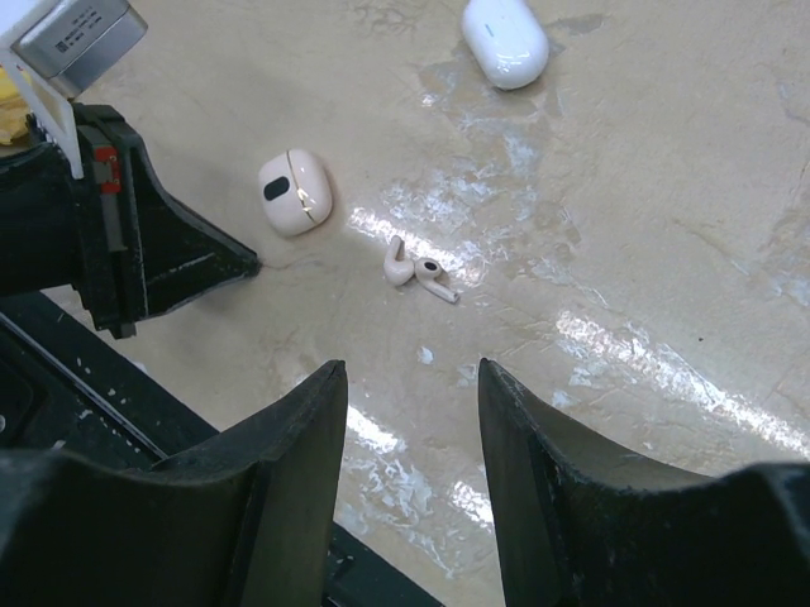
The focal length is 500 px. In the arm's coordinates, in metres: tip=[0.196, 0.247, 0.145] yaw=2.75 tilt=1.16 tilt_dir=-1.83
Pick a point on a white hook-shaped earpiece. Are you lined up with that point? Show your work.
White hook-shaped earpiece: at (428, 271)
Where the gripper would land if it went straight down: (483, 404)
Error right in the image ~ -0.025 m
Error up in the image ~ 0.073 m
Image right, in the arm's axes = (cos(yaw), sin(yaw)) = (cos(2.75), sin(2.75)) = (-0.924, 0.382)
Image up, in the arm's axes = (-sin(yaw), cos(yaw)) = (-0.382, -0.924)
Move = error right * image right + error up * image up = -0.025 * (-0.924, 0.382) + 0.073 * (-0.382, -0.924) = (-0.005, -0.077) m
Target = tip + move = (0.196, 0.247) + (-0.005, -0.077) = (0.191, 0.170) m
Distance to move = sqrt((-0.005)**2 + (-0.077)**2) = 0.077 m
Lined up (within 0.02 m)? 0.077 >= 0.02, so no
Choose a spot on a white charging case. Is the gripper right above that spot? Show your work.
White charging case: at (508, 41)
Where the gripper would land if it went straight down: (483, 404)
Error right in the image ~ 0.028 m
Error up in the image ~ 0.202 m
Image right, in the arm's axes = (cos(yaw), sin(yaw)) = (cos(2.75), sin(2.75)) = (-0.924, 0.382)
Image up, in the arm's axes = (-sin(yaw), cos(yaw)) = (-0.382, -0.924)
Move = error right * image right + error up * image up = 0.028 * (-0.924, 0.382) + 0.202 * (-0.382, -0.924) = (-0.103, -0.176) m
Target = tip + move = (0.196, 0.247) + (-0.103, -0.176) = (0.093, 0.071) m
Distance to move = sqrt((-0.103)**2 + (-0.176)**2) = 0.204 m
Lined up (within 0.02 m)? 0.204 >= 0.02, so no
